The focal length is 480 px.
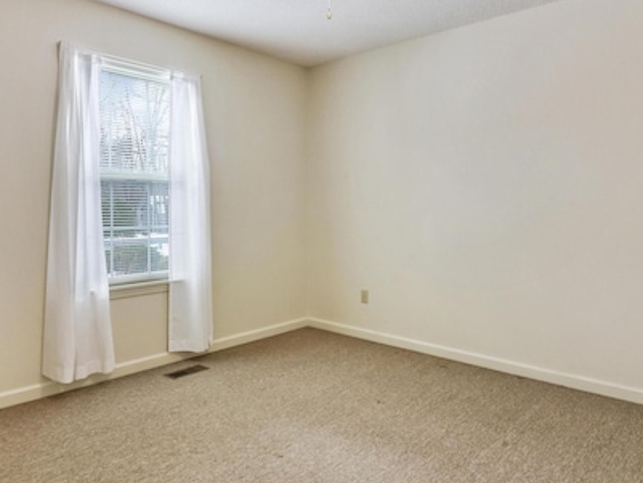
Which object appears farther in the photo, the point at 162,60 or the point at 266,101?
the point at 266,101

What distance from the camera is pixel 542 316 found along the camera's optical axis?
3.19m

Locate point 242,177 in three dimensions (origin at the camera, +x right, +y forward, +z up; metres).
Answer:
(-0.66, 4.07, 0.55)

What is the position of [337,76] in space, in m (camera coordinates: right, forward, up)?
(0.15, 4.31, 1.51)

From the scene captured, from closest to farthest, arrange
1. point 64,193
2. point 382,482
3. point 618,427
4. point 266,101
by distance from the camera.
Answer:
1. point 382,482
2. point 618,427
3. point 64,193
4. point 266,101

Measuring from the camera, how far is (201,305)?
3.62 m

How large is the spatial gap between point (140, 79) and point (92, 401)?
7.06 ft

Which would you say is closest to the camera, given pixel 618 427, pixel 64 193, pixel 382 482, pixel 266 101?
pixel 382 482

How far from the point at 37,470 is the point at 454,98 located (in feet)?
10.9

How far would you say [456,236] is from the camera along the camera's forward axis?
3.59 meters

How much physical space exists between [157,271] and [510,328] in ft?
8.37

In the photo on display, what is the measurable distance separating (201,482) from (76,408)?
1183 millimetres

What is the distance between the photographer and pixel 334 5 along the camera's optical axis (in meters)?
3.09

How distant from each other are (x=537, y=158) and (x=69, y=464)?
3137 mm

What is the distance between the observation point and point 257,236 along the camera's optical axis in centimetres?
421

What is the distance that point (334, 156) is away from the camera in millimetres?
4374

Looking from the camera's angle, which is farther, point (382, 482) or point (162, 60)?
point (162, 60)

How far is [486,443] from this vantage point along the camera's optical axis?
235cm

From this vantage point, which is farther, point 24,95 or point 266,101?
point 266,101

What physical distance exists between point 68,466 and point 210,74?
2.83 meters

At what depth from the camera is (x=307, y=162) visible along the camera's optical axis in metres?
4.59

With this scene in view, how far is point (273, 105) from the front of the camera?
169 inches

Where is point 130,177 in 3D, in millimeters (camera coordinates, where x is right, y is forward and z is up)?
(-1324, 3352, 451)
